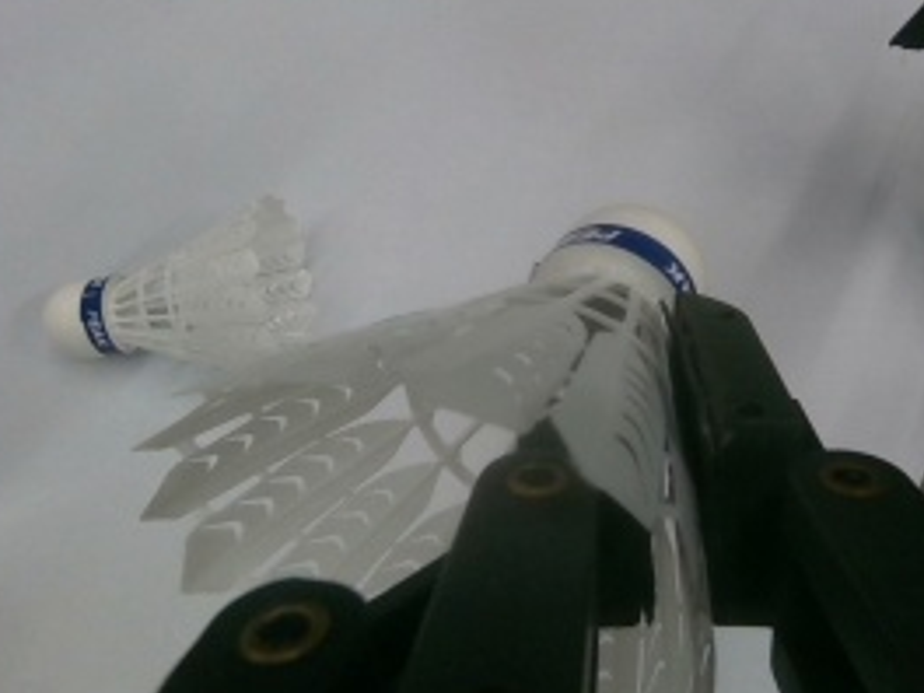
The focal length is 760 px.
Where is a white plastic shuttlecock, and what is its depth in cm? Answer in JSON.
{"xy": [208, 306], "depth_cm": 23.0}
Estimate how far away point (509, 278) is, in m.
0.319
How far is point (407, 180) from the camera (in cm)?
31.8
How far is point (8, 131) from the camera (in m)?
0.272
